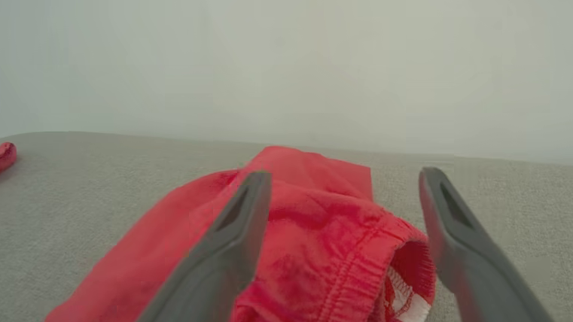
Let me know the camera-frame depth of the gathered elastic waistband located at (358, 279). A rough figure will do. 14 cm
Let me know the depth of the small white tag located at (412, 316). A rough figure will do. 19 cm
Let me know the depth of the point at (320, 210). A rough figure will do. 16 cm
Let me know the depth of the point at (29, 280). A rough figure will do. 30 cm
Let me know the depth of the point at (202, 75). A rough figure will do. 63 cm
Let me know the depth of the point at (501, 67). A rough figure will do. 43 cm
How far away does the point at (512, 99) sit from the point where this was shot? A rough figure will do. 44 cm
